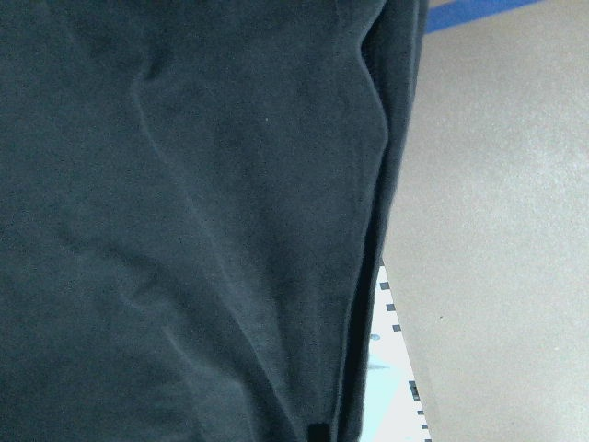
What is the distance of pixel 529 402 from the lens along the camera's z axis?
1.011 feet

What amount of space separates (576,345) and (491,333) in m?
0.05

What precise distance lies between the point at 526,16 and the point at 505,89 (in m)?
0.03

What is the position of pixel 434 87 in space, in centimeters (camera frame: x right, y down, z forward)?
(6.5, -6.2, 20.0)

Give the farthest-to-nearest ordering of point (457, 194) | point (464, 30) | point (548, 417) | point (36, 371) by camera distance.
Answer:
1. point (548, 417)
2. point (36, 371)
3. point (457, 194)
4. point (464, 30)

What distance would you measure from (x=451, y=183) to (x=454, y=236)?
0.112ft

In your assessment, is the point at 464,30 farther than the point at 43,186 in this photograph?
No

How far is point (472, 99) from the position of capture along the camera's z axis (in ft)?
0.66

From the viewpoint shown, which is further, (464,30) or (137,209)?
(137,209)

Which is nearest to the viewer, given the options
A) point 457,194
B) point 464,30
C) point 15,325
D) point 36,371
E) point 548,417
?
point 464,30

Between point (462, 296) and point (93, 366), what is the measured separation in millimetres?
254

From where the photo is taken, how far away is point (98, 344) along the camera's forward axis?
0.965 ft

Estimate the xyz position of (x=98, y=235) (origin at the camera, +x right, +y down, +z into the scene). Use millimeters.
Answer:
(-128, 10, 275)

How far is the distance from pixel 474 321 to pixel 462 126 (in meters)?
0.13

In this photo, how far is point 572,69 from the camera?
18.7 cm

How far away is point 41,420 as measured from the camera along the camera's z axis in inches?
11.71

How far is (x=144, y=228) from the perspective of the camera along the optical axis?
10.62 inches

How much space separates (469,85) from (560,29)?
0.04 m

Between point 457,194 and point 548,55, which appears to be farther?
point 457,194

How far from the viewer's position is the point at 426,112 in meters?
0.21

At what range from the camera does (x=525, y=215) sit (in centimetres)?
22.8

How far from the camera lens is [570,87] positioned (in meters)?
0.19

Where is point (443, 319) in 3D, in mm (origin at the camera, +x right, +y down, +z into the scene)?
(96, 65, 278)
